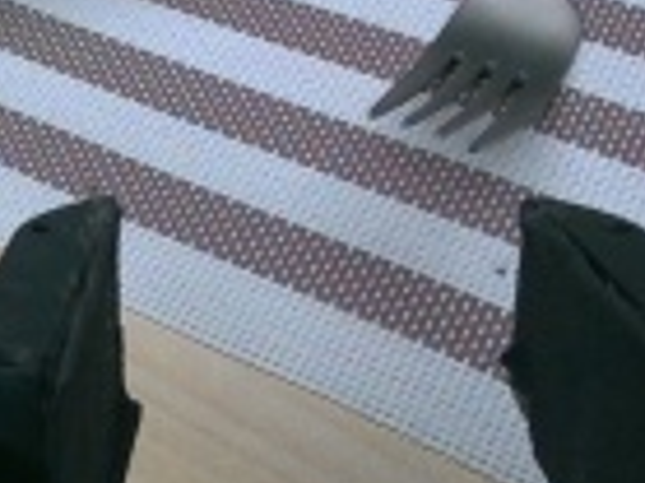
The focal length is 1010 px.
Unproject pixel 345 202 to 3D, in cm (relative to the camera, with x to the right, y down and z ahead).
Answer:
(0.4, -0.7, 17.6)

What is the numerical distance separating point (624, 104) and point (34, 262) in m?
0.127

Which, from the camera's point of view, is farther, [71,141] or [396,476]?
[71,141]

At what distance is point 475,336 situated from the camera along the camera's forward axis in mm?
163

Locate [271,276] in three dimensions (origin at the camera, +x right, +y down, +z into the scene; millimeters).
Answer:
(-9, 6, 170)

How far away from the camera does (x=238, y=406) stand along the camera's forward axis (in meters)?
0.160

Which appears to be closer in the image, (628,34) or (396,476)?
(396,476)

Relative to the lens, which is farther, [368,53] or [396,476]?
[368,53]

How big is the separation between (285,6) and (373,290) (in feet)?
0.210

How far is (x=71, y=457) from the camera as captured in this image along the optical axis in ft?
0.242

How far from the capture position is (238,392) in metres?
0.161

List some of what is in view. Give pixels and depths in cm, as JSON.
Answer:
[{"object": "fork", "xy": [508, 39], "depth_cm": 18.7}]

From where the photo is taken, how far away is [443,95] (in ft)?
0.580

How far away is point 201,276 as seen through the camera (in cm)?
17.1

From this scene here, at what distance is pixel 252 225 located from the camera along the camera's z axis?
6.89 inches

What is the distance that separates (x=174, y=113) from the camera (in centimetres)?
18.7

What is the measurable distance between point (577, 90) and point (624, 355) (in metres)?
0.113

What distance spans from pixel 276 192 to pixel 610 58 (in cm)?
6.6
